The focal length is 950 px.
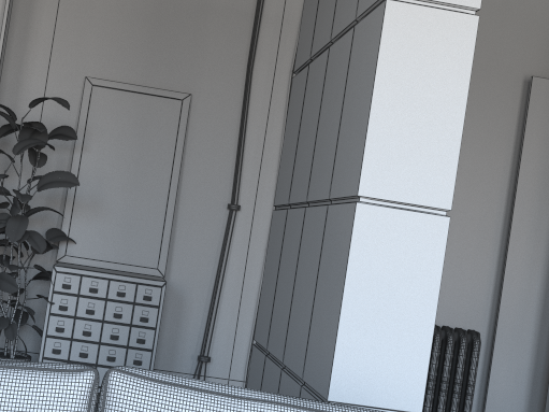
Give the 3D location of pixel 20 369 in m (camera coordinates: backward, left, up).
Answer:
(-2.67, 0.72, -0.47)

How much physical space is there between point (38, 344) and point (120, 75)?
214 cm

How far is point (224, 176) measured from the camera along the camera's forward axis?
7369 mm

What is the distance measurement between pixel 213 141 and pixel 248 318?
140 cm

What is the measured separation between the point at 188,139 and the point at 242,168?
0.47m

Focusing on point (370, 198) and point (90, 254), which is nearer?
point (370, 198)

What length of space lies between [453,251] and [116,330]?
9.17ft

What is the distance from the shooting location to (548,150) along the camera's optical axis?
25.0ft

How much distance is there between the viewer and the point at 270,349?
204 inches

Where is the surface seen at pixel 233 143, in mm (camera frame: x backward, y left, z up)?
(-7387, 319, 483)

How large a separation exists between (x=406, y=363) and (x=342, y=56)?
1.51 meters

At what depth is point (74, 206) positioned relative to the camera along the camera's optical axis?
7.07m

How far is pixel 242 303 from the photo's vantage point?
7.37m

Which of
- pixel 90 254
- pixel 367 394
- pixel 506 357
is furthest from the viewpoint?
pixel 506 357

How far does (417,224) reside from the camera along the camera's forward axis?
12.6ft

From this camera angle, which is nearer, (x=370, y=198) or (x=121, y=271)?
(x=370, y=198)

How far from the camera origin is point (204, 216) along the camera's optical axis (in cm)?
734

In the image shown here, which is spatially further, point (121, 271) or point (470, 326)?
point (470, 326)

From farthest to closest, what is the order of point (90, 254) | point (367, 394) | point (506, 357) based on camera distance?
1. point (506, 357)
2. point (90, 254)
3. point (367, 394)

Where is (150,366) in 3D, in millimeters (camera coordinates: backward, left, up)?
(-6581, 861, -1115)

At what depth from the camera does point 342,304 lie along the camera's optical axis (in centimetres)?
379

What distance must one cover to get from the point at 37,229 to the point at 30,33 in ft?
4.88

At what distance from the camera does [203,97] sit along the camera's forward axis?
290 inches
